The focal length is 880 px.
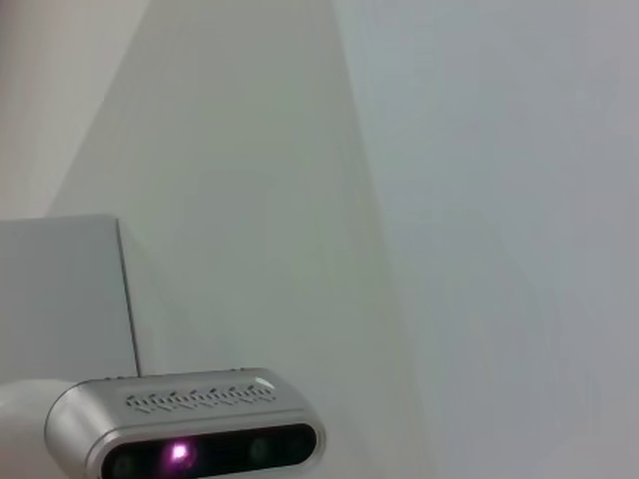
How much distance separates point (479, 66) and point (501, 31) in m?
0.040

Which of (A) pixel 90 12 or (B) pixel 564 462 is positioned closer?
(B) pixel 564 462

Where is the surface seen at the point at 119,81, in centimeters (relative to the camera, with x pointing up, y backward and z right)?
(37.4, -211.1, -47.3)

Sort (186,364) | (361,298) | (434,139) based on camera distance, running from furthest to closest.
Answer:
(186,364), (361,298), (434,139)

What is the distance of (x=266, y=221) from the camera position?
4.562 feet

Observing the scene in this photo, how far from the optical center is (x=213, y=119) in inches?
62.48

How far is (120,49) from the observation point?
2090 mm

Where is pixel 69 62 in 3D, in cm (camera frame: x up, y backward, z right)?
(50.4, -254.3, -71.1)

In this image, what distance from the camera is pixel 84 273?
2235 millimetres

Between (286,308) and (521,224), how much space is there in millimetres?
619

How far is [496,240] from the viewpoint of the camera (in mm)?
795

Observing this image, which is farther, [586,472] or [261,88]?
[261,88]

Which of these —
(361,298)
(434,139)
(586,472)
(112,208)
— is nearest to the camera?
(586,472)

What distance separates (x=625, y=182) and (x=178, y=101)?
4.002 feet

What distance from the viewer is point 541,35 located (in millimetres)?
740

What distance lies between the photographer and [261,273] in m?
1.415

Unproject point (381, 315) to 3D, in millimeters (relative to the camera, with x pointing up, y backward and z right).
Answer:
(-93, -1076, 76)

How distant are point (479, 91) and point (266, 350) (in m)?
0.703

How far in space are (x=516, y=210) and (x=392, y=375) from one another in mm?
354

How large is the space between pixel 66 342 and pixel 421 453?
4.366ft

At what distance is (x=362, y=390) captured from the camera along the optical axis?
112.3 centimetres

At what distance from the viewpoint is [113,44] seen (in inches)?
84.24

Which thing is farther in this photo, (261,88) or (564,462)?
(261,88)
